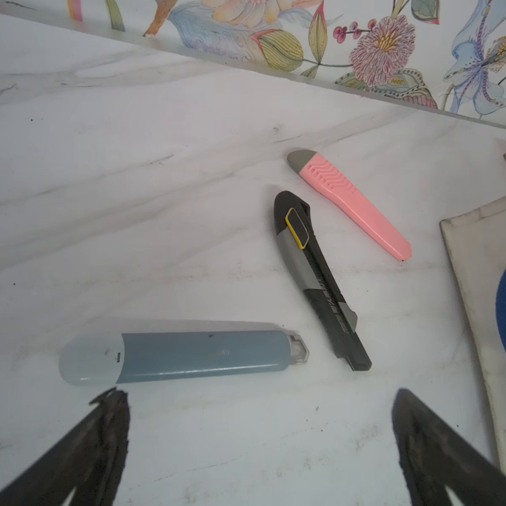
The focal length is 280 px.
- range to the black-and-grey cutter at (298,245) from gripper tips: 6.0 in
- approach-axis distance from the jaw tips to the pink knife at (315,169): 8.8 in
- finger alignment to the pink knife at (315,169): 2.1 in right; 1.0 in up
